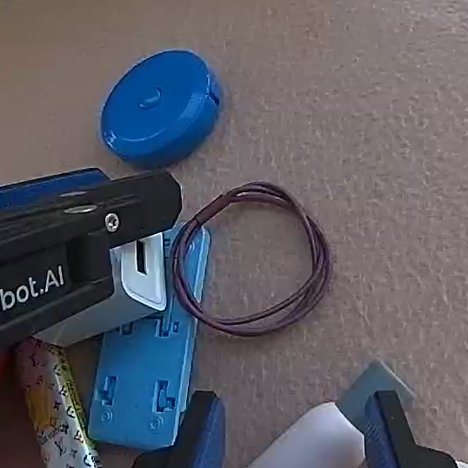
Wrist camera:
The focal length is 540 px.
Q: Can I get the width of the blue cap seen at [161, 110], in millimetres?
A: Around 48 mm across.
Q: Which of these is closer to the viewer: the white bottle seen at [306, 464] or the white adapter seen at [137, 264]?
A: Should be the white bottle.
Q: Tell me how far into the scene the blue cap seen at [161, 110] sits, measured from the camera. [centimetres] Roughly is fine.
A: I'd estimate 19 cm.
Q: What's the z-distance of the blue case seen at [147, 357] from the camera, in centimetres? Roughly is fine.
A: About 17 cm.
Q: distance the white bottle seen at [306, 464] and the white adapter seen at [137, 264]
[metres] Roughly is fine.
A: Roughly 0.08 m.
